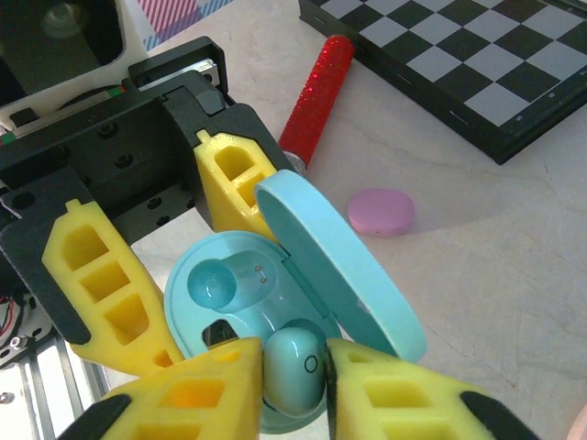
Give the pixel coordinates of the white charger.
I can't spot any white charger.
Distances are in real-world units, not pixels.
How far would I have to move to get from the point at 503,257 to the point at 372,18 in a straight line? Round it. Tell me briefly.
Around 31 centimeters.
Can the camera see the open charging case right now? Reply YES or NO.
YES
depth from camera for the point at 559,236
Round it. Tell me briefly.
31 centimeters, roughly.
